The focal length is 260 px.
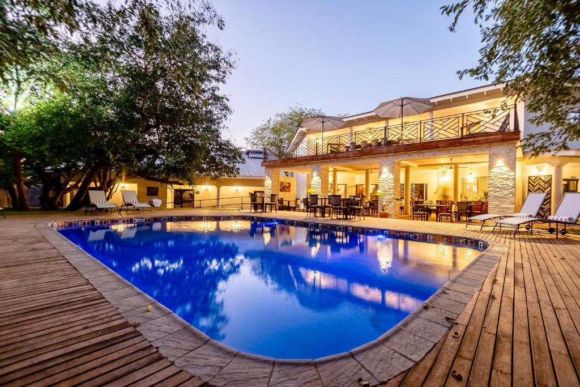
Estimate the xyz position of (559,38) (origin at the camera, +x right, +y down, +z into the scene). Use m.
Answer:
(3.70, -2.13, 3.61)

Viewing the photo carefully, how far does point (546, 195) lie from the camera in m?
7.43

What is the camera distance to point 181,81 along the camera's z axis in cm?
449

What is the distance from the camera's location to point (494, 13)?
4531 mm

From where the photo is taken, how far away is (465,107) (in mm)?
13086

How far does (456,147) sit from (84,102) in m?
14.6

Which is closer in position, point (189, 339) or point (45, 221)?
point (189, 339)

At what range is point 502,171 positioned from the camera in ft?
30.4

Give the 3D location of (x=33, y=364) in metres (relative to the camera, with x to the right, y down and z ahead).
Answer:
(-1.52, 1.01, 1.56)

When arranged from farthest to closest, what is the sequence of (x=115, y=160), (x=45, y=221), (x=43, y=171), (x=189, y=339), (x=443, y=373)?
(x=43, y=171) > (x=115, y=160) > (x=45, y=221) > (x=189, y=339) > (x=443, y=373)

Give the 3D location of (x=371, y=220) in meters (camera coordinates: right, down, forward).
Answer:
(3.57, 1.17, 11.55)

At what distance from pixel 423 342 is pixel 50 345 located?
2577 mm

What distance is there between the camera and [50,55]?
3.86 m

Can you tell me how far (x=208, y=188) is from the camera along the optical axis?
2228cm

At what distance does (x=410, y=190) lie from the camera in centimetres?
1698

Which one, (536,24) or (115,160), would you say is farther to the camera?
(115,160)

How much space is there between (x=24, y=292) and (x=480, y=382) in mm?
3944

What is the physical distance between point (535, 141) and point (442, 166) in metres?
9.88

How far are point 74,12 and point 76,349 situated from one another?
151 inches

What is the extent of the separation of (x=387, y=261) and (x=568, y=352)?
4.15 m

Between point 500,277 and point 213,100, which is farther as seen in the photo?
point 213,100

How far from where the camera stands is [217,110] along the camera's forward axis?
1429 cm

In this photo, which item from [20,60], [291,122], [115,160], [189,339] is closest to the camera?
[189,339]
